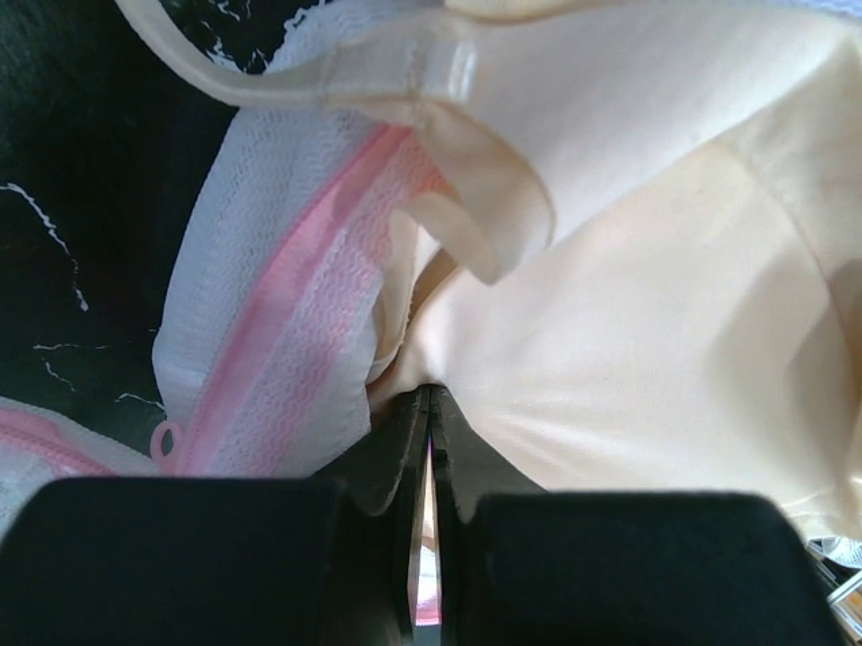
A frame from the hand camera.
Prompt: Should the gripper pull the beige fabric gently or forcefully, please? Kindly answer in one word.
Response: Gently

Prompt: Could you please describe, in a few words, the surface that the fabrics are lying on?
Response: Black surface with white veins

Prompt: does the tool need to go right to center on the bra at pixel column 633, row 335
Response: Yes.

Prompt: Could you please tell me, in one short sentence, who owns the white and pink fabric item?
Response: I can't tell who owns it from the photo.

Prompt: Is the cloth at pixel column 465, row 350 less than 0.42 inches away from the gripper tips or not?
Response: No.

